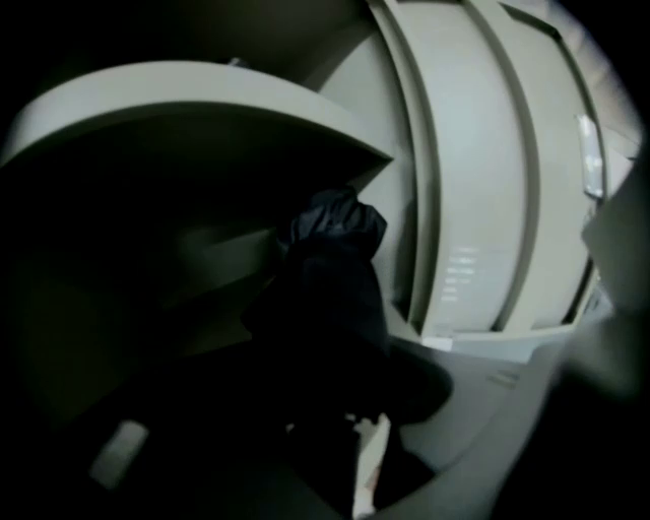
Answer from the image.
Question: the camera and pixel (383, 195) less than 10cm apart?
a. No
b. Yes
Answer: a.

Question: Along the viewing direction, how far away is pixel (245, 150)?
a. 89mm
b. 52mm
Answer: a.

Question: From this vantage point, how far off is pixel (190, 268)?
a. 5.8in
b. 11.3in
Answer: b.

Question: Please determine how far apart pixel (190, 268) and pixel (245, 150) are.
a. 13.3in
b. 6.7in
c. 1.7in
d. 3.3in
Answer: a.

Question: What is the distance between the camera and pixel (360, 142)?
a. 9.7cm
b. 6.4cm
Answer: a.

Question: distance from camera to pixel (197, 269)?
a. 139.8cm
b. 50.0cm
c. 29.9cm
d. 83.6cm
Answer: c.

